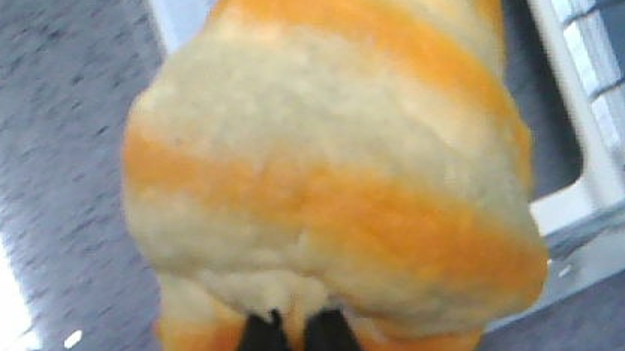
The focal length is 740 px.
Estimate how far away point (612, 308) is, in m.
0.302
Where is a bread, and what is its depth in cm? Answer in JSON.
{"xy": [330, 126], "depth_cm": 11.5}
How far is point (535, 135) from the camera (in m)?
0.302
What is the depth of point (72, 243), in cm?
25.8
